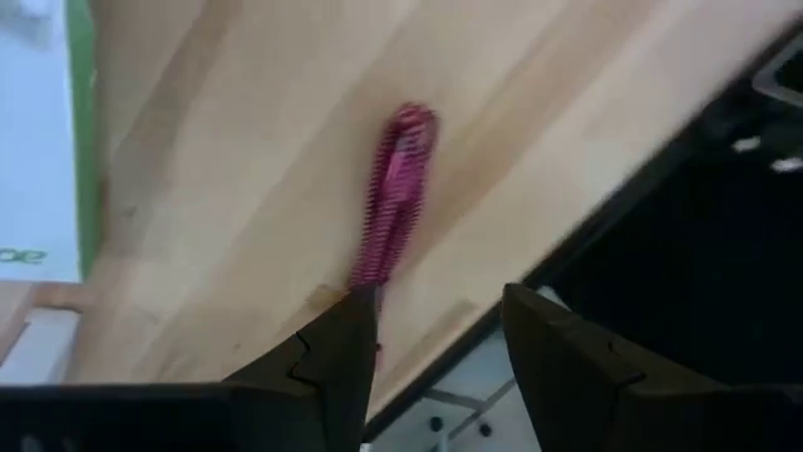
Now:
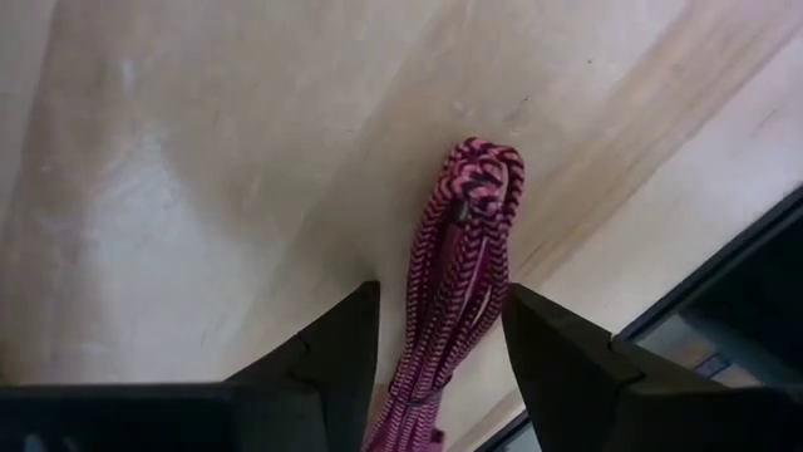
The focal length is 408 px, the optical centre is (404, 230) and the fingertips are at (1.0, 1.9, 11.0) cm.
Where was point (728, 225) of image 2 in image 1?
[583, 203]
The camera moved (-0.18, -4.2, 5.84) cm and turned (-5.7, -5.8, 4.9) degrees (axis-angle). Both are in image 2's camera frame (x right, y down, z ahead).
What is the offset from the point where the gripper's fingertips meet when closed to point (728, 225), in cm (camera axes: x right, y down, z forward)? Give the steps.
Match in image 1: (583, 203)
Lens distortion: small
Without the rotation = (583, 203) rotated by (5.7, 5.8, -4.9) degrees = (633, 141)
Shift in x = 633 - 728 = -95 px
Pixels from centre = 633 - 404 = 229 px
Depth = (focal length * move right - pixels from centre * move ahead) / shift = (408 * (-0.18) - 229 * 5.84) / (-95) = (-73.44 - 1337.36) / (-95) = -1410.8 / (-95) = 14.9 cm
Right of the camera = (x - centre x) * depth / focal length = (728 - 404) * 14.9 / 408 = 11.8 cm
Down from the camera = (y - centre y) * depth / focal length = (225 - 230) * 14.9 / 408 = -0.2 cm
Offset = (right, down, depth) - fingertips = (11.8, -0.2, 14.9) - (1.0, 1.9, 11.0) = (10.8, -2.1, 3.9) cm
Would the fingertips close on that exact spot? no
